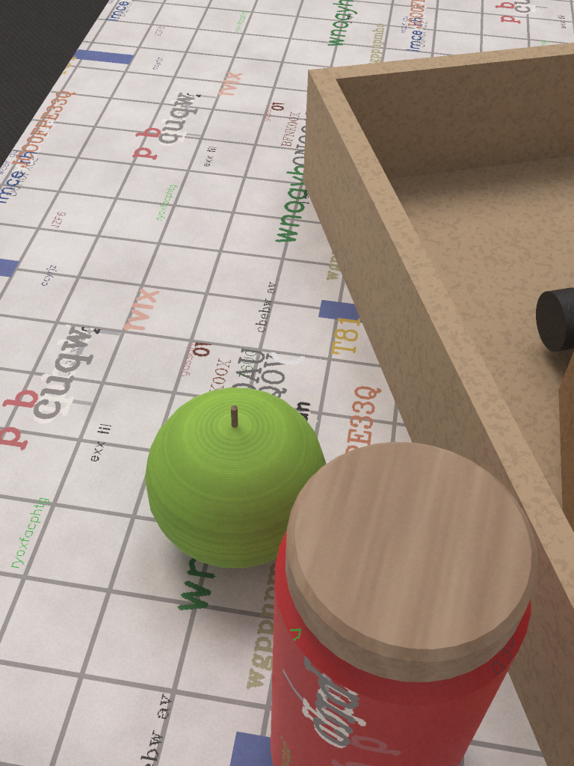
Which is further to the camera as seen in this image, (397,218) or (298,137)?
(298,137)

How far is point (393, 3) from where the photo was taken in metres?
0.705

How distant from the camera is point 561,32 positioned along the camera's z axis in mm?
679

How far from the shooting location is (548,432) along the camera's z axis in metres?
0.411

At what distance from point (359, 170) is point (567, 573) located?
22.6 centimetres

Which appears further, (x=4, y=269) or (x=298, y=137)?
(x=298, y=137)

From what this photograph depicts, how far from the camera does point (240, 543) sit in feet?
1.063

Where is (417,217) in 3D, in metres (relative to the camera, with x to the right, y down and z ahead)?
(0.078, -0.098, 0.517)

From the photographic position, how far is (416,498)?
21.5 cm

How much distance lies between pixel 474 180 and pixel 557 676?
337 millimetres

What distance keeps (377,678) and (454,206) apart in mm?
376

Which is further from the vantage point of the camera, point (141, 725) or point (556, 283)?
point (556, 283)

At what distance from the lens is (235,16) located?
26.93 inches

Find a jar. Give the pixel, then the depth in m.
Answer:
(396, 608), 0.195 m

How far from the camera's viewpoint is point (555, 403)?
42.3 cm

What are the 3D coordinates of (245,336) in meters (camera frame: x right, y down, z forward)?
(-0.022, -0.024, 0.452)

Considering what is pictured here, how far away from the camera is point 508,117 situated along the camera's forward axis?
1.733 feet

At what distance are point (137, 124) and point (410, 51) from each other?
22.0 cm
